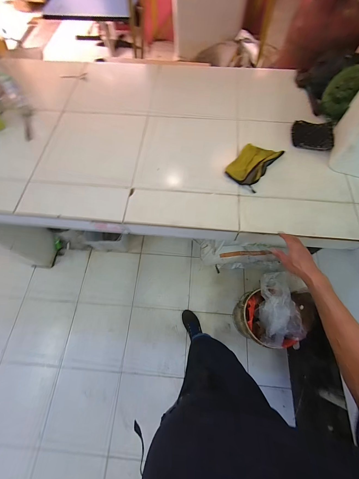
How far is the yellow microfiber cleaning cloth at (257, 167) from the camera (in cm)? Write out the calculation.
Edge pixels: (283, 150), (252, 192)
Actual span ≈ 20.4 cm
Apparent span = √((283 − 252)² + (192 − 150)²) = 52 px
Focal length ≈ 200 px
Depth = focal length × actual span / apparent span = 200 × 20.4 / 52 = 78.5 cm
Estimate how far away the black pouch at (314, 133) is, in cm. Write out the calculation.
Edge pixels: (290, 135), (333, 135)
Actual span ≈ 17.5 cm
Apparent span = 333 − 290 = 43 px
Depth = focal length × actual span / apparent span = 200 × 17.5 / 43 = 81.4 cm
